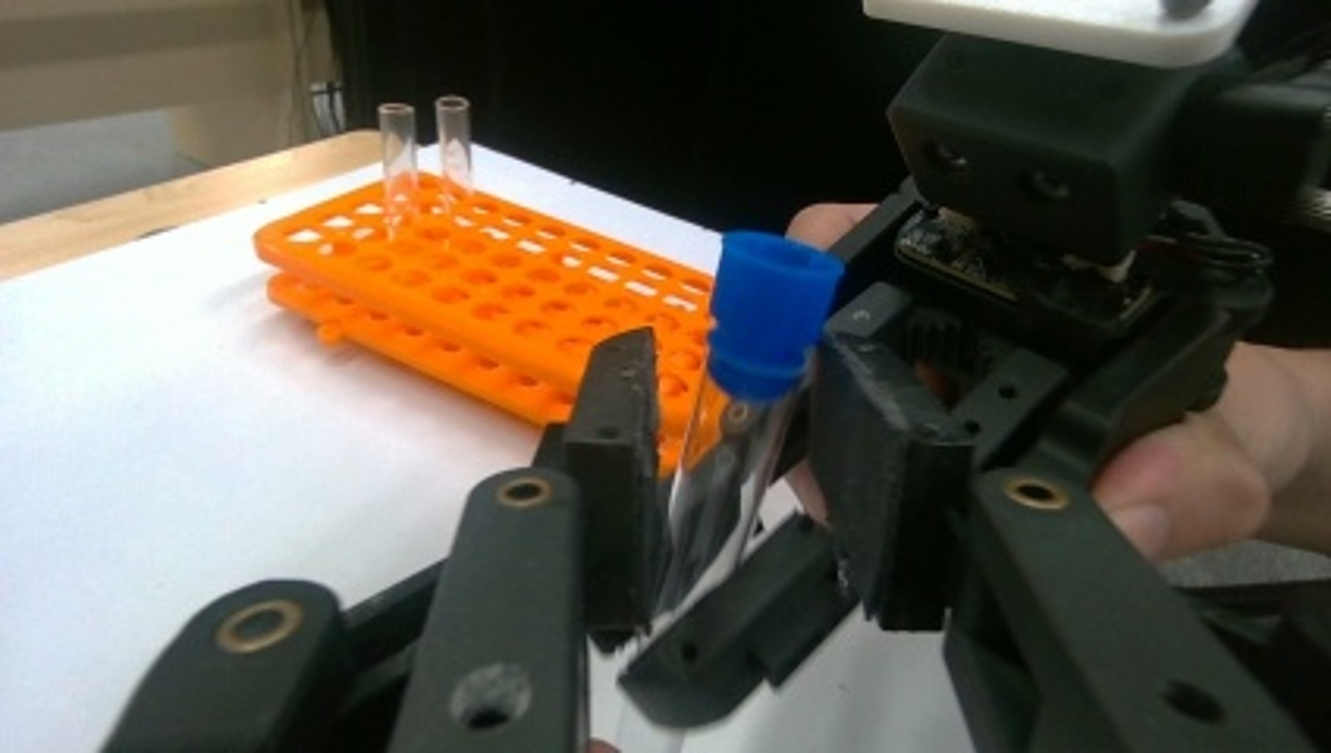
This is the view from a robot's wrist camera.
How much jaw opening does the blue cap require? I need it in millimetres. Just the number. 14
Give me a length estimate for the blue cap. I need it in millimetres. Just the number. 22
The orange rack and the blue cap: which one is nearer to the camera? blue cap
